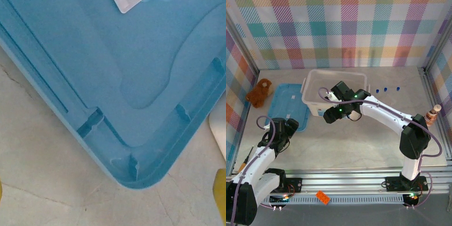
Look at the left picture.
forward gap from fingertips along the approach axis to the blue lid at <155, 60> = 11 cm
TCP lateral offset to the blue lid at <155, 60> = right 4 cm
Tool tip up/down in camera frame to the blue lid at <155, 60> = up
